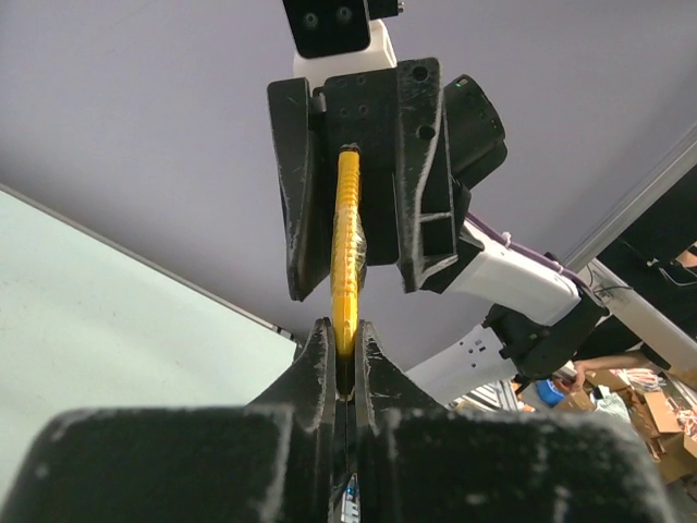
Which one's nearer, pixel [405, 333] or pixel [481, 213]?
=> Pixel [481, 213]
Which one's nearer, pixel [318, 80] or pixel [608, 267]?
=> Pixel [318, 80]
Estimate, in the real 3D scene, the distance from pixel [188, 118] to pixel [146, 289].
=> 29.4 centimeters
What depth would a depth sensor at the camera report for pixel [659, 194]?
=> 72.4 centimeters
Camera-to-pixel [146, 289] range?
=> 71.5 centimeters
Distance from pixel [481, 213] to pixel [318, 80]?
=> 58.6 centimeters
